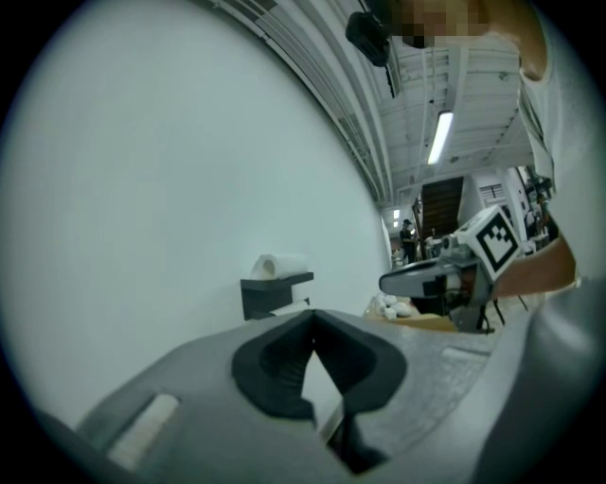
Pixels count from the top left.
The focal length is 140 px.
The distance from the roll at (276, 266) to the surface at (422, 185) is 172.4 inches.
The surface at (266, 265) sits 11.3 inches from the camera.
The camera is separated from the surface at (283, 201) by 18.4 inches.
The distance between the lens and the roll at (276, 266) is 10.8 inches.
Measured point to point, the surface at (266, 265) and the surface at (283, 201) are 10.1 inches apart.
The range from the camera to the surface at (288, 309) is 11.2 inches.
